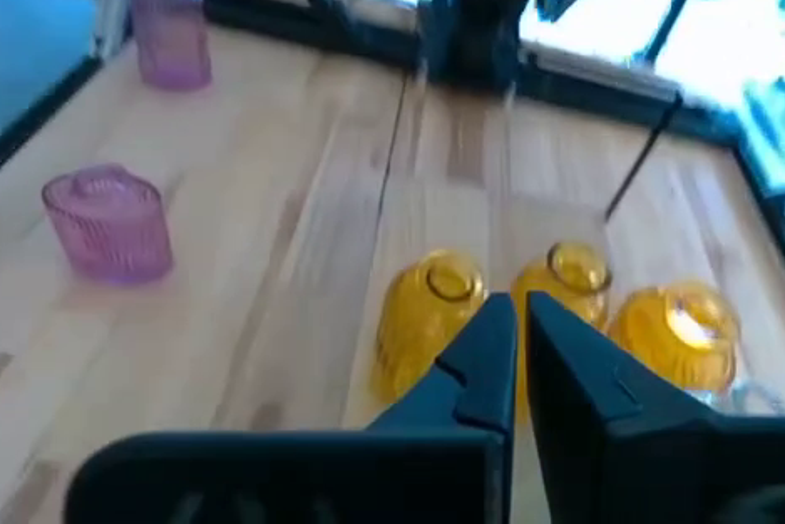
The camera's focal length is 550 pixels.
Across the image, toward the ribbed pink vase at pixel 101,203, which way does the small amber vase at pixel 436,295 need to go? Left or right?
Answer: left
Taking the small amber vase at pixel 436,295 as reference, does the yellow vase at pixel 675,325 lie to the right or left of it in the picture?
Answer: right
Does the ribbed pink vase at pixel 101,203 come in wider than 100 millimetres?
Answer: no
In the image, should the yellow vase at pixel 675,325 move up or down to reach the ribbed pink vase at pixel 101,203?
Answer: up
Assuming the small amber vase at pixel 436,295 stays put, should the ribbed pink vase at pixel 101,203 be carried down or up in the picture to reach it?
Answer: down
